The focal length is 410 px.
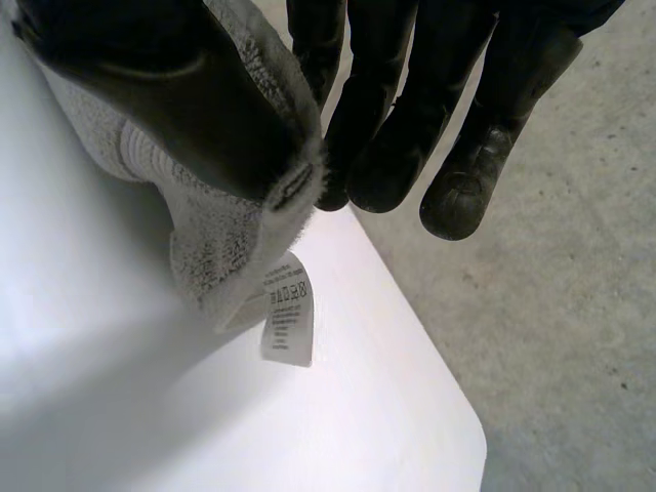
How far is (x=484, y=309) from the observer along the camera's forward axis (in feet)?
2.074

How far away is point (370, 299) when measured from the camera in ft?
1.943

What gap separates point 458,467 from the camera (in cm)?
52.6

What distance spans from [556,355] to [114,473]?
0.589m

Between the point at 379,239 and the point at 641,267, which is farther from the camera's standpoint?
the point at 379,239

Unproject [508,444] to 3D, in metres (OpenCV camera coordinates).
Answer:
(0.295, 0.323, 0.641)

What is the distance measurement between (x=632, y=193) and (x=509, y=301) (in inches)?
8.54

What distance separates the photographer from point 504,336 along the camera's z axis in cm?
62.4

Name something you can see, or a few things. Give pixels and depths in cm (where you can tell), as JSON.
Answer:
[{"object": "table", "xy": [205, 419], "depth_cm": 29.0}, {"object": "small white care label", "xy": [289, 313]}, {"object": "towel", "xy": [209, 242]}]

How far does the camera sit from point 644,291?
534 mm

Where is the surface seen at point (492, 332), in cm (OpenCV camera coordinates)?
(26.4, 14.1, 63.1)

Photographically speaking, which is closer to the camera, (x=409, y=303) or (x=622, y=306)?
(x=622, y=306)

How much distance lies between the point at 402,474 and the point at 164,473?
272 mm

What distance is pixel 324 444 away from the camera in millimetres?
363

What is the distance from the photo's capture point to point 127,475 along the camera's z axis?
237 mm

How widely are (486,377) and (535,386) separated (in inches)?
2.78

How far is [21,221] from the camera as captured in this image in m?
0.258
